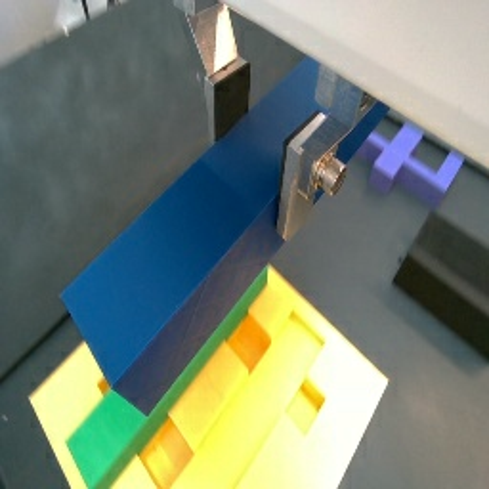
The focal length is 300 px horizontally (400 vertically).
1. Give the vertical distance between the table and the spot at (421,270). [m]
0.041 m
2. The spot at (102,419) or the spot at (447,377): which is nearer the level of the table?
the spot at (447,377)
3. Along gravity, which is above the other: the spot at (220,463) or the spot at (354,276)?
the spot at (220,463)
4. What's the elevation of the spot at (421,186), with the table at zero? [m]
0.016 m
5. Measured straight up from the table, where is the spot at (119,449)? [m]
0.080 m
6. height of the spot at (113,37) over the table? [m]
0.144 m
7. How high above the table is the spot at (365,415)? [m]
0.054 m
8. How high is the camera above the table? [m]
0.326 m
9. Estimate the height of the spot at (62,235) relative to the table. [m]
0.053 m
